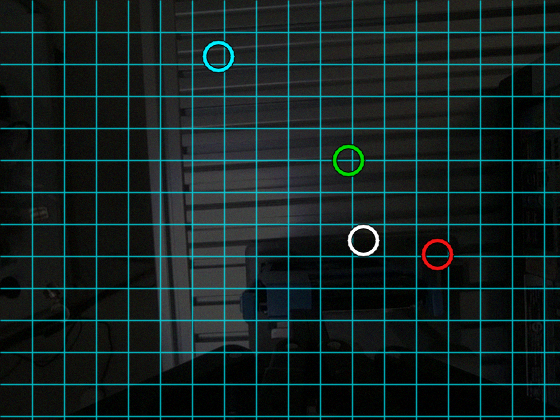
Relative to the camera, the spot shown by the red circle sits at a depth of 14 inches.
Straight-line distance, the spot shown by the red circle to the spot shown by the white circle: 3 inches.
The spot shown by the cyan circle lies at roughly 14 inches from the camera.
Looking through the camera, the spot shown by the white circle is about 14 inches away.
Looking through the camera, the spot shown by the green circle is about 14 inches away.
